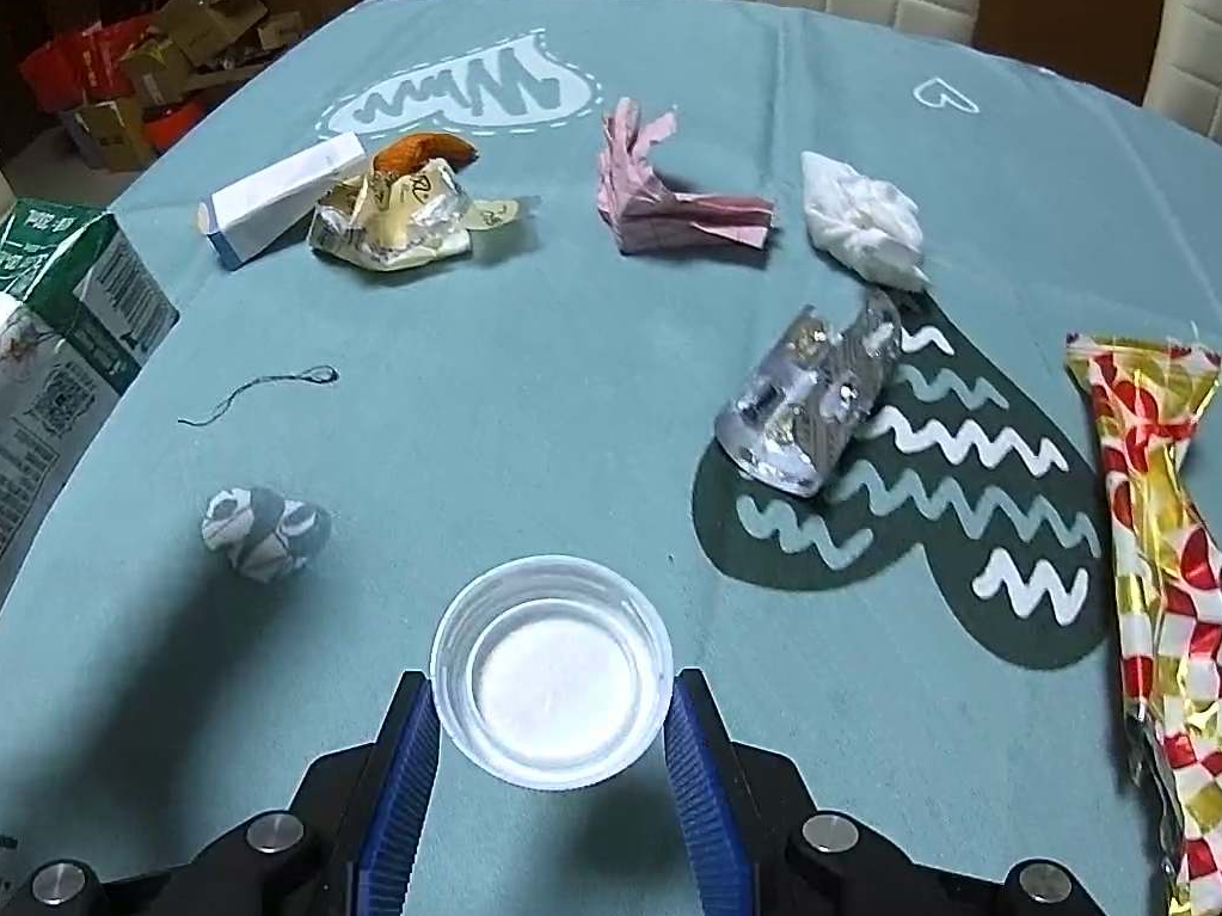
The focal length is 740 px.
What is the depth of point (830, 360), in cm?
22.7
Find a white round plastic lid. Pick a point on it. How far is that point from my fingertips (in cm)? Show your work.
Where the fingertips would meet: pixel (554, 725), depth ≈ 12.9 cm
White round plastic lid: pixel (547, 652), depth ≈ 13.4 cm
Ahead = object depth − fingertip depth = 13.4 − 12.9 = 0.5 cm
Right of the fingertips ≈ -0.1 cm
Down from the fingertips ≈ -1.3 cm
Distance = √(ahead² + right² + down²) = √(0.5² + (-0.1)² + (-1.3)²) = 1.4 cm
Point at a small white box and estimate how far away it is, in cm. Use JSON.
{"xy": [255, 210], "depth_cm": 29.4}
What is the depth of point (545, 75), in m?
0.381
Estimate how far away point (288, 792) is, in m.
0.182
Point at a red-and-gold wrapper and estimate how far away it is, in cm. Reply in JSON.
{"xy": [1150, 393], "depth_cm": 19.7}
